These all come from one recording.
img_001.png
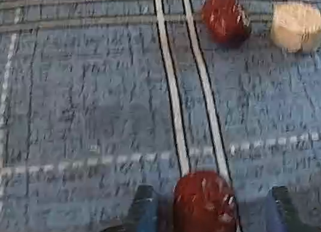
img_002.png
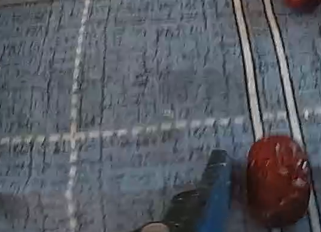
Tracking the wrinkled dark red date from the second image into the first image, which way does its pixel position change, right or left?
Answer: Left.
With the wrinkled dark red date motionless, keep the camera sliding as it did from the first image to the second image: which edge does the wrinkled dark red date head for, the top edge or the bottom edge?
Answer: The top edge.
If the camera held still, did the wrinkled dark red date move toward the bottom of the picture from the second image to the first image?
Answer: Yes.
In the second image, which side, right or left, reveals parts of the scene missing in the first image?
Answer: Left.
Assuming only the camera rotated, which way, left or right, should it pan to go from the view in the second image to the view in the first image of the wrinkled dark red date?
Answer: Right.
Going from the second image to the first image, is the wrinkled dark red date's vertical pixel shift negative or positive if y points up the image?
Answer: Negative.
